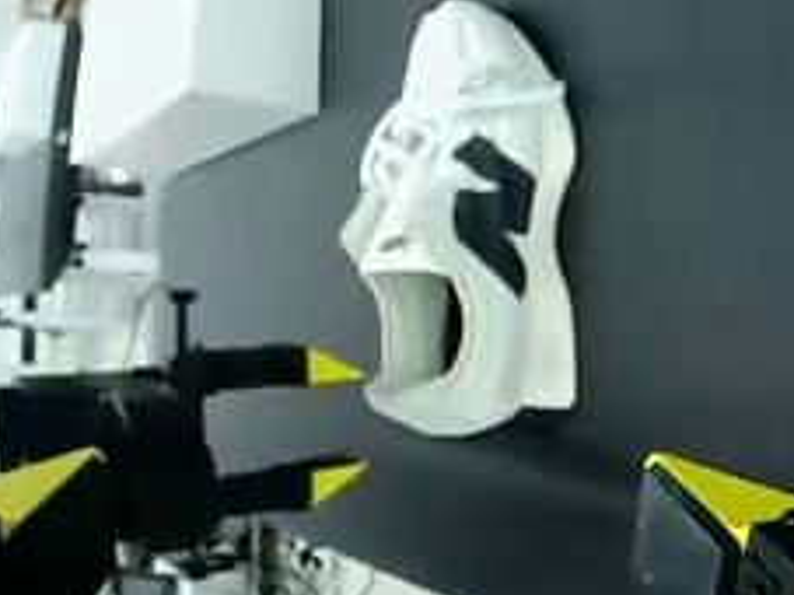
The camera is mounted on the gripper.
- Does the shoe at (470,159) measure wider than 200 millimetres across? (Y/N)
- N.
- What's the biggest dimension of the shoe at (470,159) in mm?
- 275 millimetres.
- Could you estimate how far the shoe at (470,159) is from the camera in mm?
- 433 millimetres.
